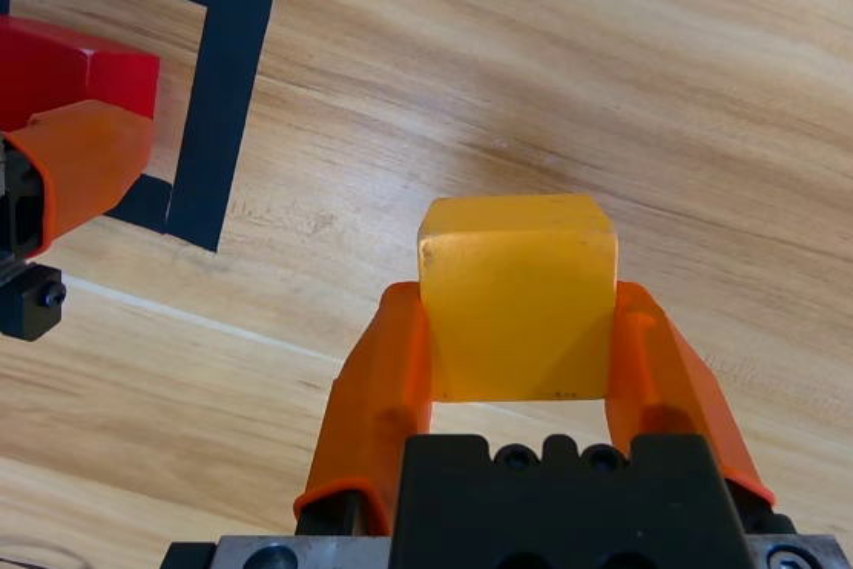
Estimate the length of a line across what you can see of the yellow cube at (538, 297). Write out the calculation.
Actual size ≈ 4.1 cm
Endpoints: (423, 299), (614, 296)
Size in the image = √((614 − 423)² + (299 − 296)²) = 191 px
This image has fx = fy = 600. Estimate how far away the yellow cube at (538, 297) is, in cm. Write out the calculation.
Distance from the camera = focal length × actual size ÷ size in the image = 600 × 4.1 ÷ 191 = 12.9 cm
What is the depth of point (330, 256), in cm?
22.4
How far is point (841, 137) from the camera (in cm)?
20.9
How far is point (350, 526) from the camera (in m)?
0.084
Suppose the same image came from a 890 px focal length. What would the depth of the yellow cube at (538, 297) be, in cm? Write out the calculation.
Distance from the camera = focal length × actual size ÷ size in the image = 890 × 4.1 ÷ 191 = 19.1 cm
